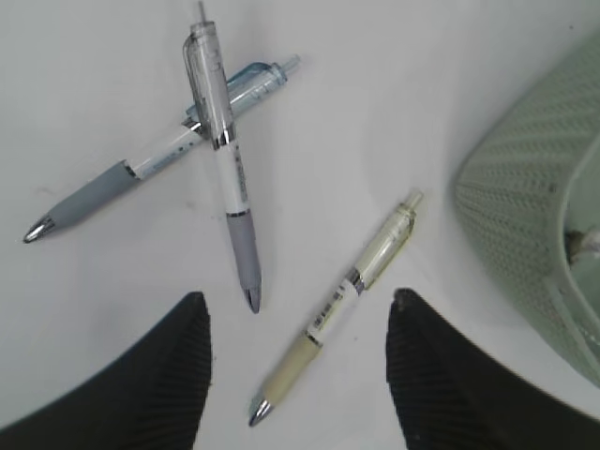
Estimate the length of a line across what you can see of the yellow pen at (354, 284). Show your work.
Actual span ≈ 15.1 cm
Opposite edges: (249, 422), (422, 196)
Span in the image = √((422 − 249)² + (422 − 196)²) = 285 px
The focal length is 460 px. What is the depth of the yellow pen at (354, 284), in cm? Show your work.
Distance = focal length × actual span ÷ span in the image = 460 × 15.1 ÷ 285 = 24.4 cm
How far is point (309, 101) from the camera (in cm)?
23.5
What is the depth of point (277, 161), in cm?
23.5
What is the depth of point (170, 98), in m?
0.219
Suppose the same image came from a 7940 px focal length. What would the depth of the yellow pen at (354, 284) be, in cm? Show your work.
Distance = focal length × actual span ÷ span in the image = 7940 × 15.1 ÷ 285 = 420.7 cm
